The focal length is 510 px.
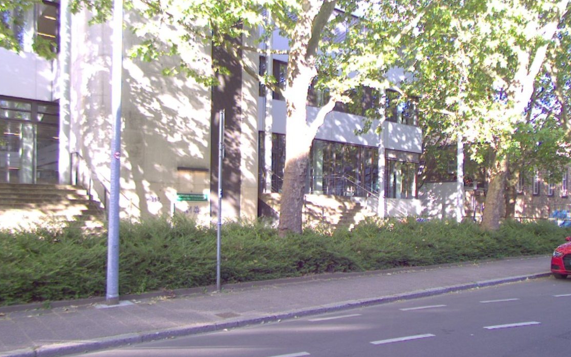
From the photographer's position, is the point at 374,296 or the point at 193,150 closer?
the point at 374,296

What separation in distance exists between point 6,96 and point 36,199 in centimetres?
645

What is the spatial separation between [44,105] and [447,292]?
68.1 feet

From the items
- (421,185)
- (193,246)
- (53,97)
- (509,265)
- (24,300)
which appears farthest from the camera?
(421,185)

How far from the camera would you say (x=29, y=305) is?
730 centimetres

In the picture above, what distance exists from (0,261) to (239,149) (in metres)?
12.3

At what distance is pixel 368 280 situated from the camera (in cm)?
1087

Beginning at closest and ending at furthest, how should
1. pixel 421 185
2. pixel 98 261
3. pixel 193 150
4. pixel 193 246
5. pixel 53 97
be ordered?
pixel 98 261, pixel 193 246, pixel 193 150, pixel 53 97, pixel 421 185

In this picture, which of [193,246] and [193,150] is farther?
[193,150]

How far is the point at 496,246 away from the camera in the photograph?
15.8 m

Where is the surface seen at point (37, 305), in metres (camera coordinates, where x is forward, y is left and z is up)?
(7.37, 3.65, -1.79)

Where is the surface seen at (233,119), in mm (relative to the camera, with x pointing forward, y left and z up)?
(19442, 1966, 2159)

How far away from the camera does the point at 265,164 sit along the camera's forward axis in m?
21.6

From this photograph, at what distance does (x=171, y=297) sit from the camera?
844 centimetres

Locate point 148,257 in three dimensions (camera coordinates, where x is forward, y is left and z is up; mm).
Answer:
(9041, 2466, -1369)

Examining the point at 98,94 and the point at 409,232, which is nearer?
the point at 409,232

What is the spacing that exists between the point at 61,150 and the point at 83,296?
9754mm

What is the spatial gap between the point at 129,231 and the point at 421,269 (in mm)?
7388

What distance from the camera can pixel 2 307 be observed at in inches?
278

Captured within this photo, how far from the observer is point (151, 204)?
17125 mm

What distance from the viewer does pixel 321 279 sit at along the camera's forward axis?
1070 centimetres

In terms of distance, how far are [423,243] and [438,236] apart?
760 millimetres

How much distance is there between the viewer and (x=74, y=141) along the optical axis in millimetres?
17313
